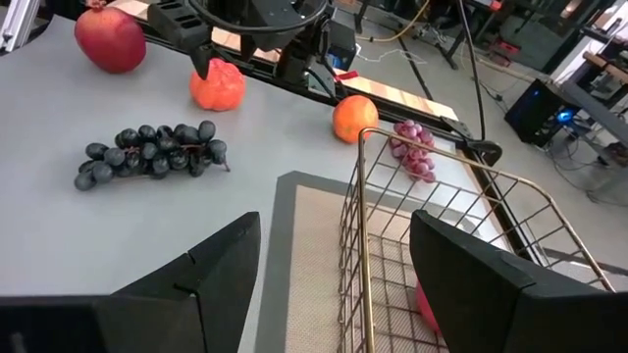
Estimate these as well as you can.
the basket at pixel (385, 327) L/R of the fingertips - Right.
the basket at pixel (385, 327) ahead of fingertips along the approach axis - 0.135 metres.
Image up/down needed from the tool axis for the basket at pixel (385, 327) - Down.
